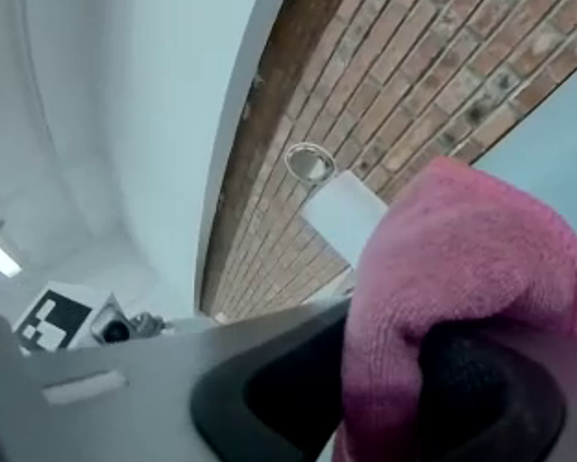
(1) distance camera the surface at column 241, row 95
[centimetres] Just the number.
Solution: 88.5
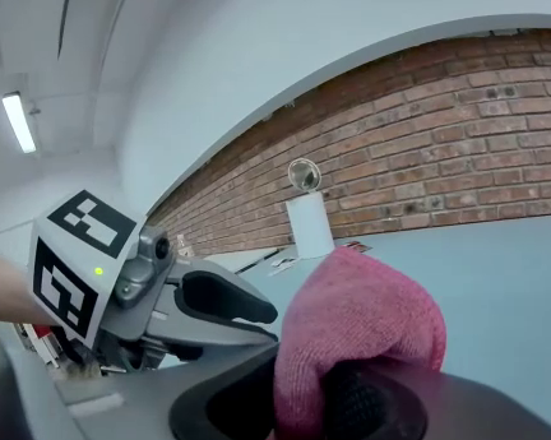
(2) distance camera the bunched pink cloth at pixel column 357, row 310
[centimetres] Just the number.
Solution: 7.0
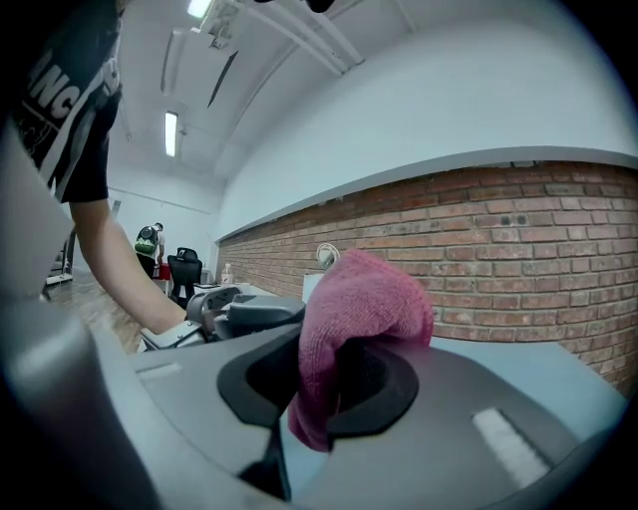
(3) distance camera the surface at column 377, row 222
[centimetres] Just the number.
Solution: 70.3
